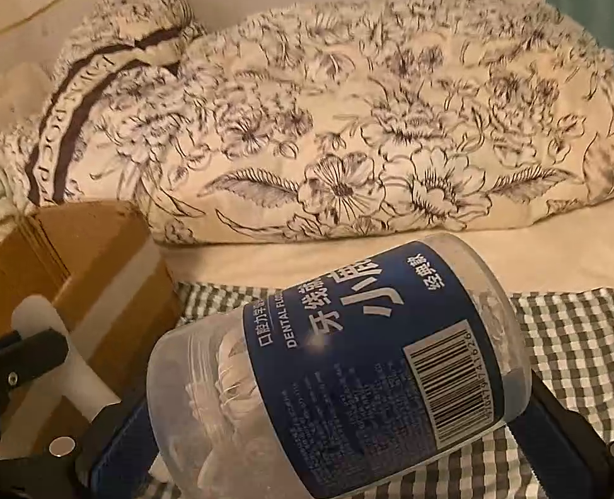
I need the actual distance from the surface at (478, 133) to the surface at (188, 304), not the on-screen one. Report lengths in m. Roughly 0.414 meters
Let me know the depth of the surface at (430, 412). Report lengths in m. Roughly 0.077 meters
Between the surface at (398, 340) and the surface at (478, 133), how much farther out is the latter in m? Roughly 0.350 meters
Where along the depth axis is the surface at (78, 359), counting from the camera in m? Roughly 0.174 meters
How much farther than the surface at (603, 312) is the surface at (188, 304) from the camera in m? Roughly 0.161 meters
